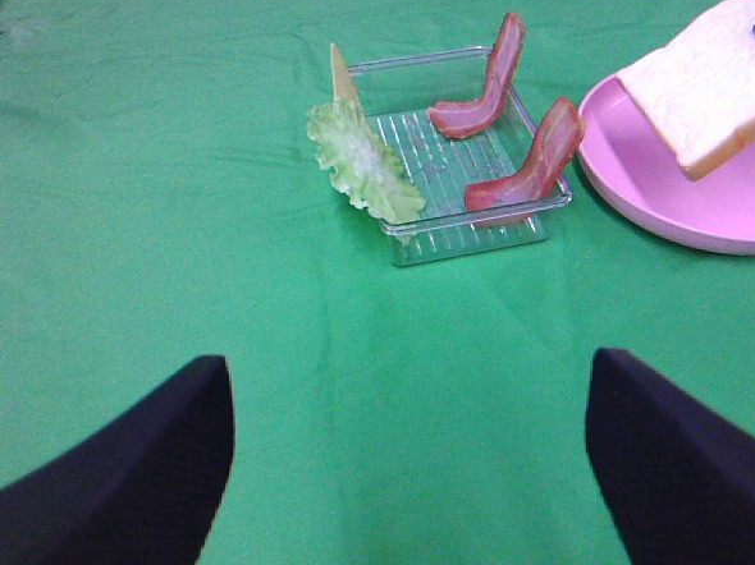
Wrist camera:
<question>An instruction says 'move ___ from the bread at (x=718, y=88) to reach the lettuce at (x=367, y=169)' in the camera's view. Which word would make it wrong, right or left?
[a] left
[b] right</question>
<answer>b</answer>
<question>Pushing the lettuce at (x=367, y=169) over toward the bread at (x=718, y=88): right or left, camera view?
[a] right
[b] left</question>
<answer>a</answer>
